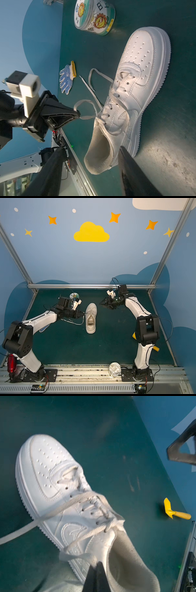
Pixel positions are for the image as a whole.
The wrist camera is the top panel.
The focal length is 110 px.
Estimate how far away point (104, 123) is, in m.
0.20
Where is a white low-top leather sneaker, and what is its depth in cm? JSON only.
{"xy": [139, 81], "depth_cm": 18.1}
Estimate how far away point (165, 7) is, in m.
0.20
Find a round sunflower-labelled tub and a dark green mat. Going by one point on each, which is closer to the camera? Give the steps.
Round sunflower-labelled tub: at (94, 16), depth ≈ 26.9 cm
Dark green mat: at (193, 101), depth ≈ 17.0 cm
Comparison: 17.0 < 26.9
Answer: dark green mat
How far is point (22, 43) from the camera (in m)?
0.61
